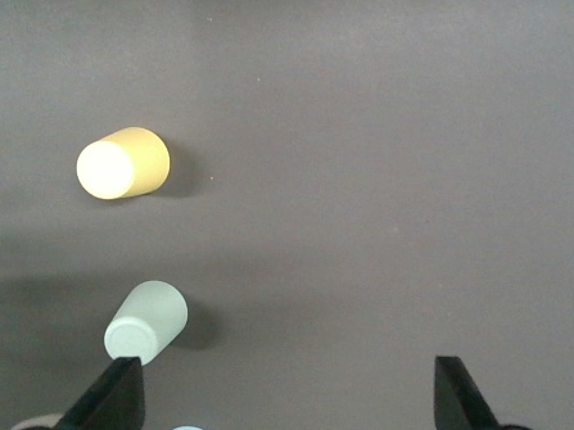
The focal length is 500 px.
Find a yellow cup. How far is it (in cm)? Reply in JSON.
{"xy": [126, 164], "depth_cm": 47.8}
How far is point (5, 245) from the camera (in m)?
0.581
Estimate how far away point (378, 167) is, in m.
0.559
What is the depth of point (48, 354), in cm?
60.8
